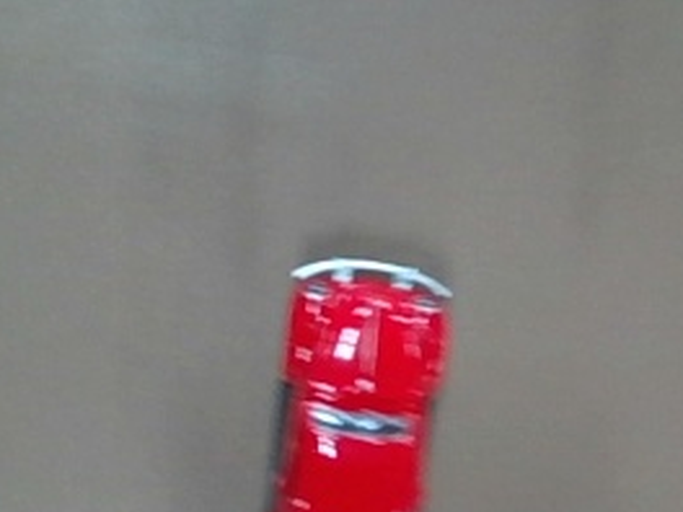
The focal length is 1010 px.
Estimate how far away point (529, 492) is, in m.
0.31
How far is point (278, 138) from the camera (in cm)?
28.3
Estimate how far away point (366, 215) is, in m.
0.29
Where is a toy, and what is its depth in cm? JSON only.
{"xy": [353, 464], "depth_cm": 27.0}
